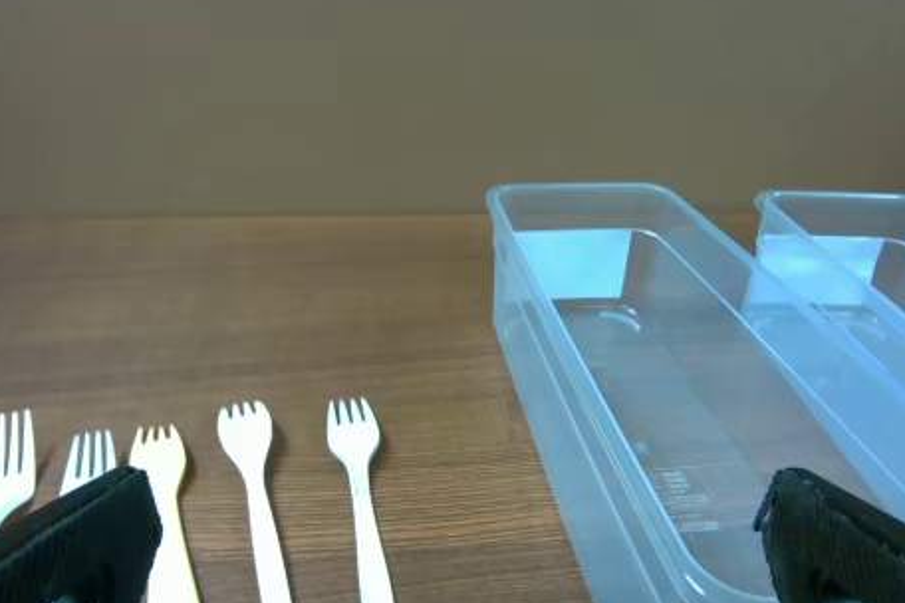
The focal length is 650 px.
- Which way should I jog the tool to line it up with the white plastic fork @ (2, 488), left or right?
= left
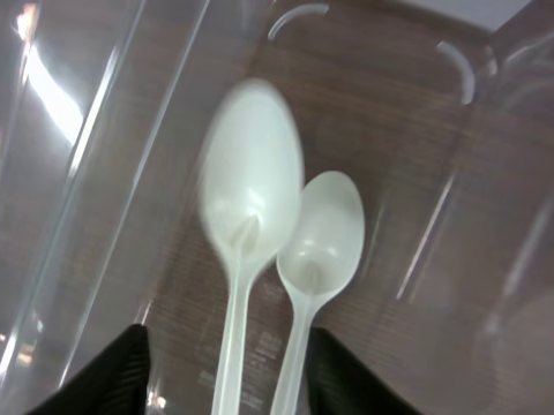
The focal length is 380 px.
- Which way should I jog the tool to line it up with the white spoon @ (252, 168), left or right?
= right
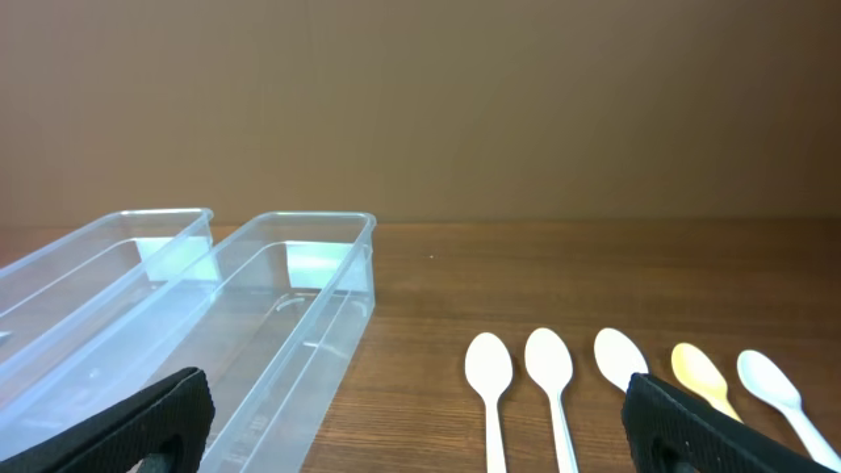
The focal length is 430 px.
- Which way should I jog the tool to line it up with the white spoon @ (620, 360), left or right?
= right
